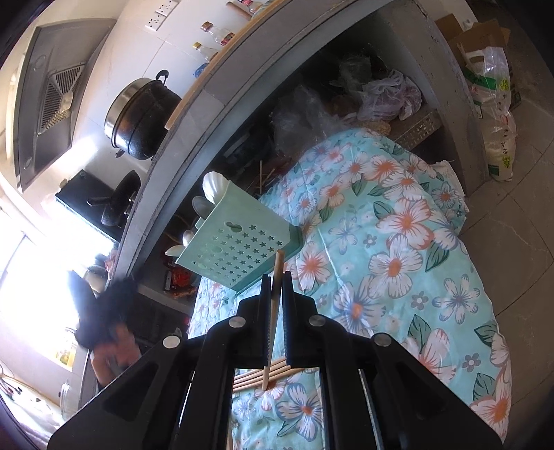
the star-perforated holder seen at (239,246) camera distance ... 13 inches
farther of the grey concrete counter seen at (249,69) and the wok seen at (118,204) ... the wok
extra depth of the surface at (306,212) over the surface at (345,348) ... 12 inches
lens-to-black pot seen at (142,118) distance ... 19 inches
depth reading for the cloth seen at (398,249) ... 8 inches
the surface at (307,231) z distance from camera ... 13 inches
